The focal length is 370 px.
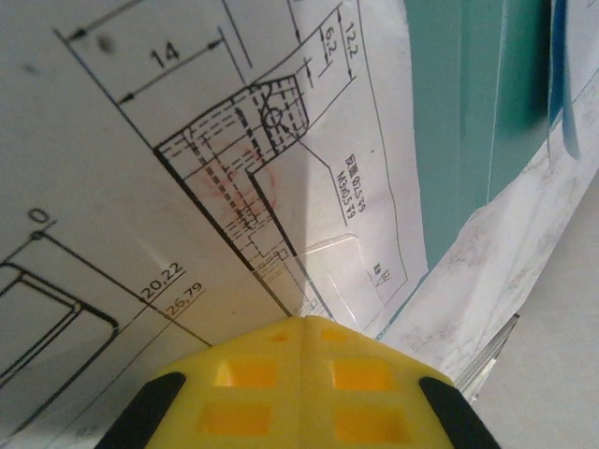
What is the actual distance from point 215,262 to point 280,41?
0.038 m

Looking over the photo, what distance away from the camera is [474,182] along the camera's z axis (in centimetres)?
13.9

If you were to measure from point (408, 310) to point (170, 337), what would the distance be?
0.358 ft

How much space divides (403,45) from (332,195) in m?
0.034

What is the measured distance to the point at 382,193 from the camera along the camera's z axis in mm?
95

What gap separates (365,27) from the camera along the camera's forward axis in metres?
0.065

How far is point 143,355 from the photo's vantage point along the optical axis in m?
0.064

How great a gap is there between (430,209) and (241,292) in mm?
75

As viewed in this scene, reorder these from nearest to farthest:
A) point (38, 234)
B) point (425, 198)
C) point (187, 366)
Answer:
1. point (38, 234)
2. point (187, 366)
3. point (425, 198)

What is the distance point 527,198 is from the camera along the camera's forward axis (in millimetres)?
213

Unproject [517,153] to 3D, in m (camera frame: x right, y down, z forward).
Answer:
(0.096, -0.030, 0.160)

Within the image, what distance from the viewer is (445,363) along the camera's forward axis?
0.885 ft

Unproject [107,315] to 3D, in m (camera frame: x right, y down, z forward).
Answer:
(-0.030, 0.014, 0.056)

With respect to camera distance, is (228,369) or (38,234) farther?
(228,369)

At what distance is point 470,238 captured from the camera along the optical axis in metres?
0.167

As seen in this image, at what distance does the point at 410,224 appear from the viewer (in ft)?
0.377

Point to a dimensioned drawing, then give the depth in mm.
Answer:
(187, 187), 54 mm

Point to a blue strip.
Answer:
[562, 75]
